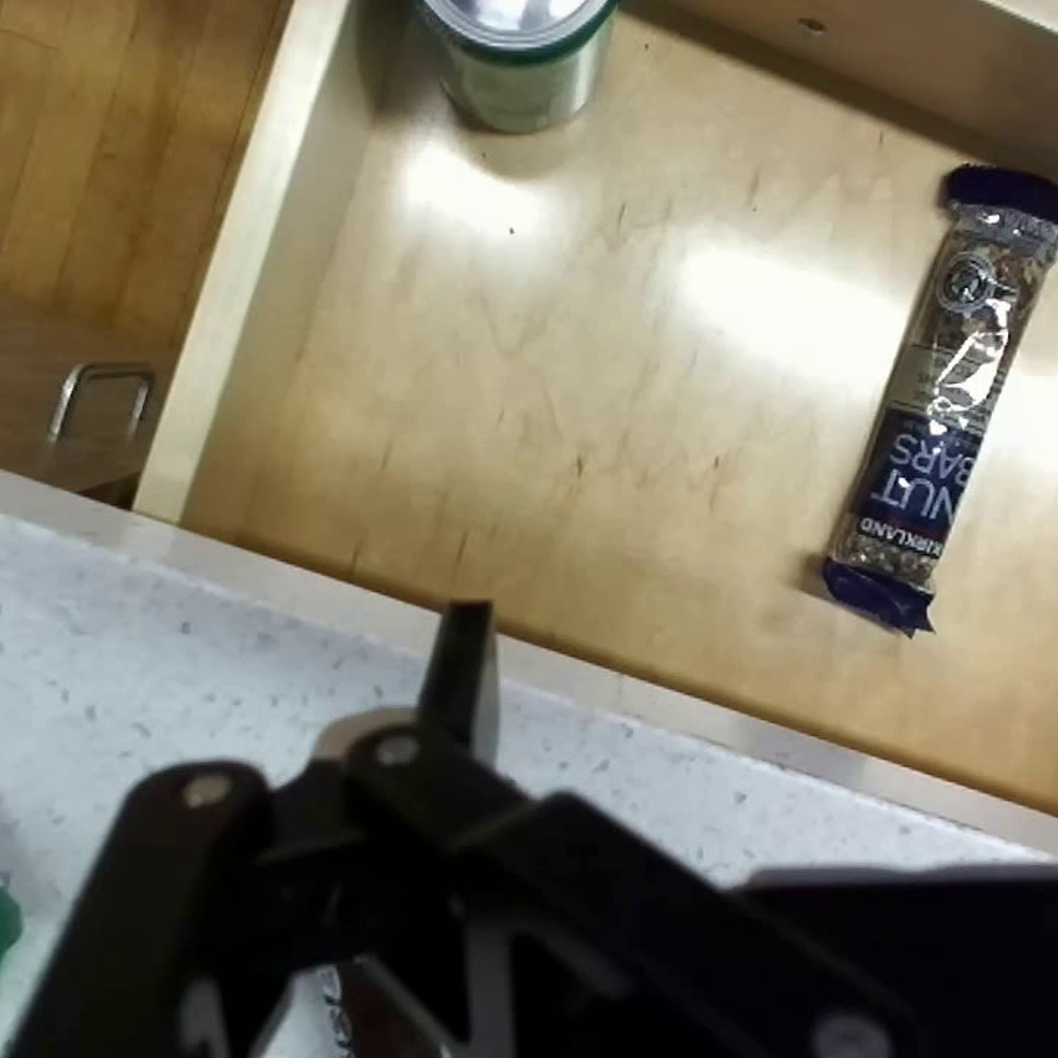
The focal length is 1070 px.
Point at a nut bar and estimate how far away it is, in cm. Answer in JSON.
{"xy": [944, 412], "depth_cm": 36.4}
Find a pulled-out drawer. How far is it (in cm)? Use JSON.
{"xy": [576, 484], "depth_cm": 37.8}
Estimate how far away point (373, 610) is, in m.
0.24
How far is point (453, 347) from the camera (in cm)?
36.9
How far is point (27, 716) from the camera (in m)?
0.22
